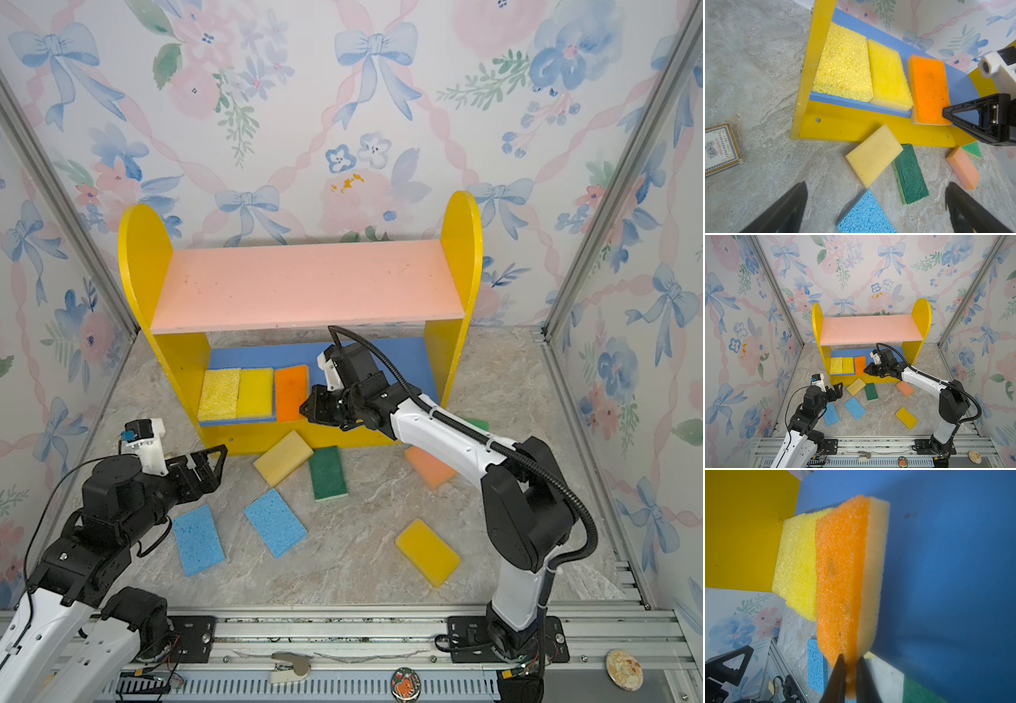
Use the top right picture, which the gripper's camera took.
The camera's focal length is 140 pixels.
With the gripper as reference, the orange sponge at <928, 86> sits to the right.
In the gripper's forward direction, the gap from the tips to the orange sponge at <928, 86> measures 7.2 inches.
